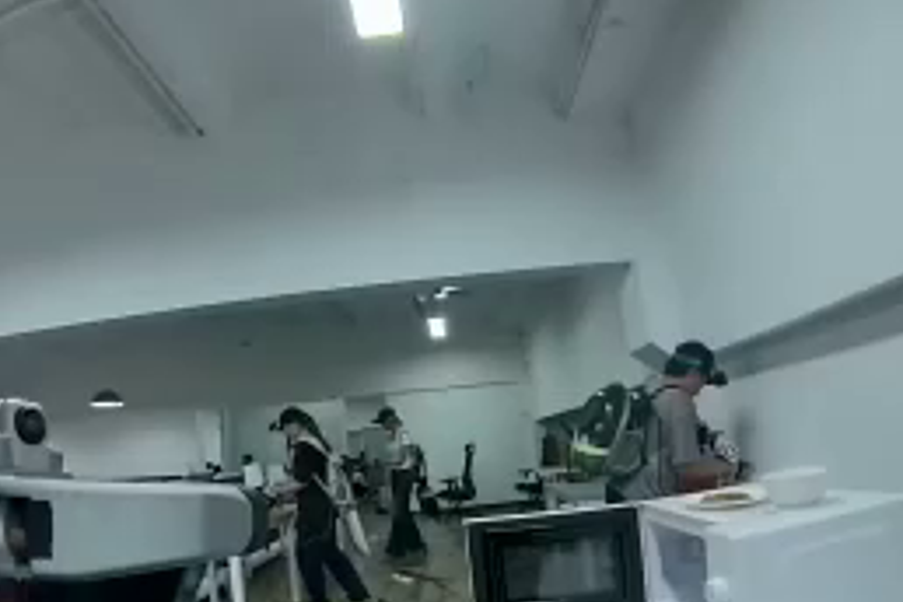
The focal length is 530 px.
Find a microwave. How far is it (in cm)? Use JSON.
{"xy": [547, 572], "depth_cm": 103.6}
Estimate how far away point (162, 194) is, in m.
3.313
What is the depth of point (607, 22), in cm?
236.0
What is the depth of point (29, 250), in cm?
333.2
